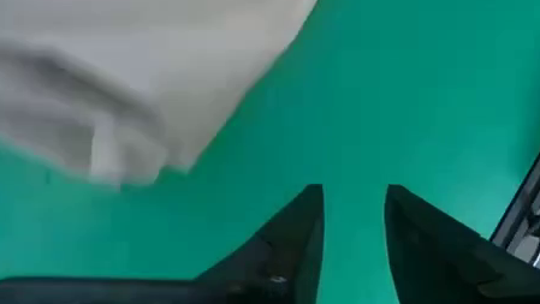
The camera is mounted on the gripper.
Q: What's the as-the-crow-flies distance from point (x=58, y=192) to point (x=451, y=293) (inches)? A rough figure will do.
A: ~7 inches.
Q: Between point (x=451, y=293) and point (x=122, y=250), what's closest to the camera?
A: Point (x=451, y=293).
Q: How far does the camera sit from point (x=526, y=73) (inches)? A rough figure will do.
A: ~10 inches.
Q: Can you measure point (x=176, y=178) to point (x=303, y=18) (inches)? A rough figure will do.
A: ~4 inches.
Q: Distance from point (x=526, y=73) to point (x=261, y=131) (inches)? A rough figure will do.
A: ~7 inches.
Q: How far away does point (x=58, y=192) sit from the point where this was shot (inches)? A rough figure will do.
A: ~8 inches.
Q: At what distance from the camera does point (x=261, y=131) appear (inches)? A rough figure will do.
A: ~8 inches.
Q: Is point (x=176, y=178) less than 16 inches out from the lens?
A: Yes.
